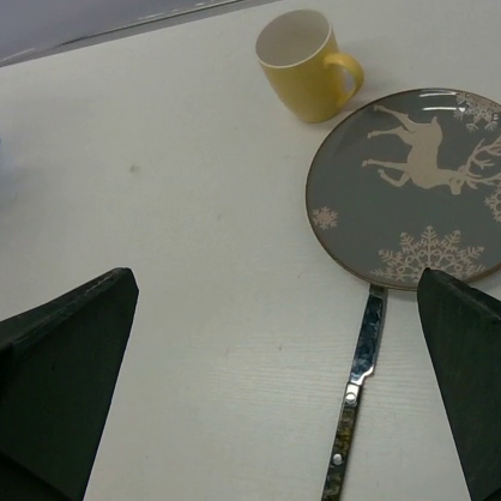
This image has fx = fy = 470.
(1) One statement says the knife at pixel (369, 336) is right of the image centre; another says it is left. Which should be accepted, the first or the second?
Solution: The first.
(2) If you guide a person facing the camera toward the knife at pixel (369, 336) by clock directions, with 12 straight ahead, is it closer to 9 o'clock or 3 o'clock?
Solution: 9 o'clock.
